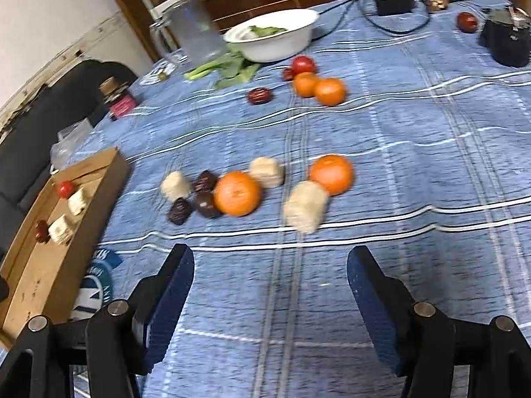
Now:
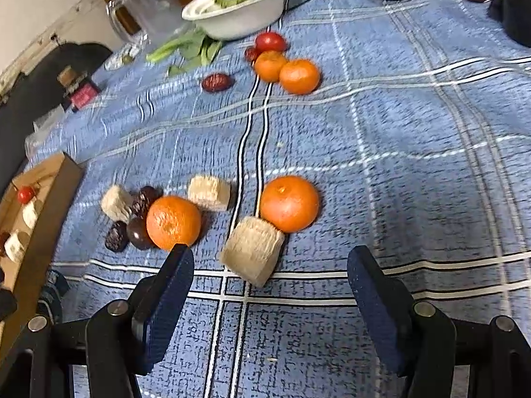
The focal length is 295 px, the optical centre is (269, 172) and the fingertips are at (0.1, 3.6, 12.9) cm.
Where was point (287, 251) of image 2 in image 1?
[330, 209]
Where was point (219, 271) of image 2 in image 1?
[276, 228]
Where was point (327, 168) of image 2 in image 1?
[356, 154]
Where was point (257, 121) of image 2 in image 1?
[298, 124]
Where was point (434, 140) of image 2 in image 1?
[432, 134]
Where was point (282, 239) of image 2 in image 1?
[326, 201]
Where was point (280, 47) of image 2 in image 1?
[313, 69]
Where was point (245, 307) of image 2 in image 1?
[299, 251]
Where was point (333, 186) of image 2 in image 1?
[361, 165]
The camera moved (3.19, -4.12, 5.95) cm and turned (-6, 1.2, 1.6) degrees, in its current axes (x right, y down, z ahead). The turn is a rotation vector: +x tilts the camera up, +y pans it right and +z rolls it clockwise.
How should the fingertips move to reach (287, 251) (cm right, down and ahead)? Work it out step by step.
Same point in image 1: (330, 209)
Lens distortion: small
With the camera's turn undone = (330, 209) rotated by (6, -1.2, -1.6) degrees = (324, 176)
Shift in y = 176 − 251 = -75 px
Pixels from centre = 176 − 172 = 4 px
Depth = (focal length × move down − pixels from centre × move ahead) / shift = (295 × (-4.12) − 4 × 5.95) / (-75) = (-1215.4 − 23.8) / (-75) = -1239.2 / (-75) = 16.5 cm
Right of the camera = (x − centre x) × depth / focal length = (287 − 269) × 16.5 / 295 = 1.0 cm
Down from the camera = (y − centre y) × depth / focal length = (251 − 172) × 16.5 / 295 = 4.4 cm
From the fingertips = (right, down, depth) − fingertips = (1.0, 4.4, 16.5) − (0.1, 3.6, 12.9) = (0.9, 0.8, 3.6) cm
Between the fingers? no
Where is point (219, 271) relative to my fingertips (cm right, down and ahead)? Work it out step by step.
Same point in image 1: (276, 228)
Lens distortion: small
With the camera's turn undone = (276, 228) rotated by (6, -1.2, -1.6) degrees = (271, 196)
Shift in y = 196 − 271 = -75 px
Pixels from centre = 196 − 172 = 24 px
Depth = (focal length × move down − pixels from centre × move ahead) / shift = (295 × (-4.12) − 24 × 5.95) / (-75) = (-1215.4 − 142.8) / (-75) = -1358.2 / (-75) = 18.1 cm
Right of the camera ≈ -3.2 cm
Down from the camera ≈ 6.4 cm
From the fingertips = (right, down, depth) − fingertips = (-3.2, 6.4, 18.1) − (0.1, 3.6, 12.9) = (-3.3, 2.8, 5.2) cm
Between the fingers? no
